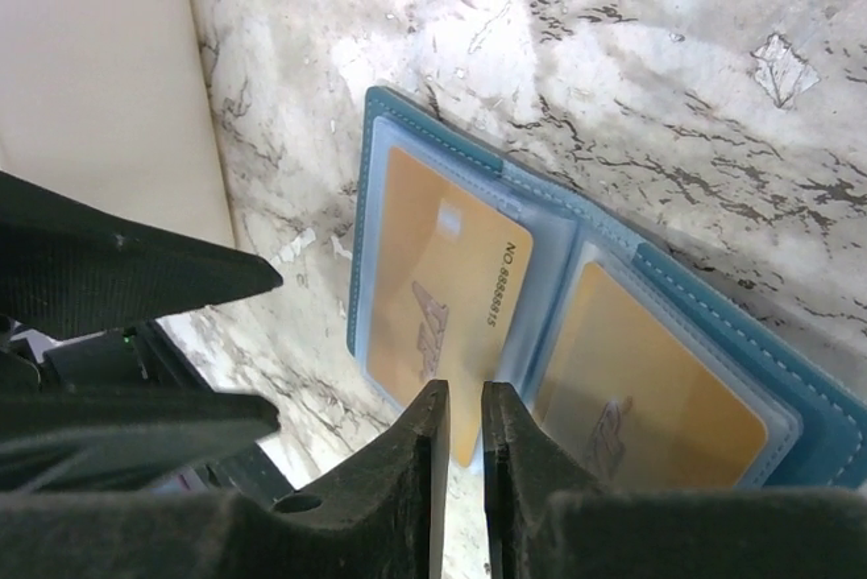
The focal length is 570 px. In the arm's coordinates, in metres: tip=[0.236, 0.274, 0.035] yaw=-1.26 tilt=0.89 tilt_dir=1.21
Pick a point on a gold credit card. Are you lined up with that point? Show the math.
Gold credit card: pixel (456, 249)
Going straight down, the gripper lands at: (525, 363)
Error right in the picture: about -0.011 m
Error up in the picture: about 0.035 m
Picture right, in the arm's axes = (cos(yaw), sin(yaw)) = (cos(-1.26), sin(-1.26)) = (0.306, -0.952)
Picture up, in the arm's axes = (-sin(yaw), cos(yaw)) = (0.952, 0.306)
Move = error right * picture right + error up * picture up = -0.011 * (0.306, -0.952) + 0.035 * (0.952, 0.306) = (0.030, 0.021) m
Goal = tip + move = (0.236, 0.274) + (0.030, 0.021) = (0.266, 0.295) m
Distance to move = sqrt(0.030^2 + 0.021^2) = 0.037 m
Lined up (within 0.02 m)? 0.037 >= 0.02, so no
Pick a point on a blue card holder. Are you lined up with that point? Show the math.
Blue card holder: pixel (837, 454)
Going straight down, the gripper lands at: (525, 363)
Error right in the picture: about 0.082 m
Error up in the picture: about 0.018 m (measured in the arm's xy plane; from this camera angle, the point appears below the landing spot)
Picture right, in the arm's axes = (cos(yaw), sin(yaw)) = (cos(-1.26), sin(-1.26)) = (0.306, -0.952)
Picture up, in the arm's axes = (-sin(yaw), cos(yaw)) = (0.952, 0.306)
Move = error right * picture right + error up * picture up = 0.082 * (0.306, -0.952) + 0.018 * (0.952, 0.306) = (0.042, -0.073) m
Goal = tip + move = (0.236, 0.274) + (0.042, -0.073) = (0.278, 0.201) m
Distance to move = sqrt(0.042^2 + (-0.073)^2) = 0.084 m
Lined up (within 0.02 m)? 0.084 >= 0.02, so no
